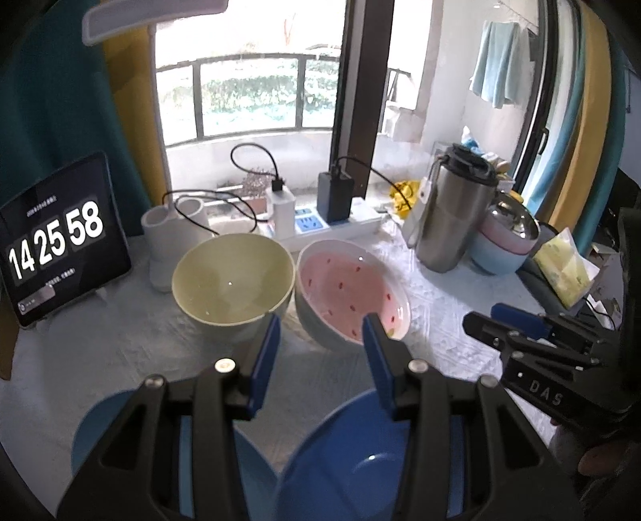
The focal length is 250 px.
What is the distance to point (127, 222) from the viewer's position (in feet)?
0.934

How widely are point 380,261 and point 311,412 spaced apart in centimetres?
16.9

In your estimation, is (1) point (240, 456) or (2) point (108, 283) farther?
(2) point (108, 283)

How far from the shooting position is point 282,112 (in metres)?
1.602

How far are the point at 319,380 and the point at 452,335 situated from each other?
0.539ft

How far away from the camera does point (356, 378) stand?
21.3 cm

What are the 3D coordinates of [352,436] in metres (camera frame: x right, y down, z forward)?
(0.022, 0.115, 0.129)

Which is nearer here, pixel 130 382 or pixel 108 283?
pixel 130 382

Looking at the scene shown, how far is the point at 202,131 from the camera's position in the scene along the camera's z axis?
1.467 m

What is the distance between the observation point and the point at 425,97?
5.461ft

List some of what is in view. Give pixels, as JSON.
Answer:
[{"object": "blue bowl", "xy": [352, 461]}]

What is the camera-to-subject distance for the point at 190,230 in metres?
0.274

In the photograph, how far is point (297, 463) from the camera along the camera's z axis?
3.84 inches

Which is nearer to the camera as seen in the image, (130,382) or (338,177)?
(130,382)

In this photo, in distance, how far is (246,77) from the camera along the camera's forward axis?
1317 millimetres

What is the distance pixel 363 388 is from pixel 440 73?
2427 mm

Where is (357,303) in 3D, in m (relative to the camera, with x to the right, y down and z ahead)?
(0.043, 0.049, 0.267)

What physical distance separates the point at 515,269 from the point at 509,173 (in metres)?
0.804
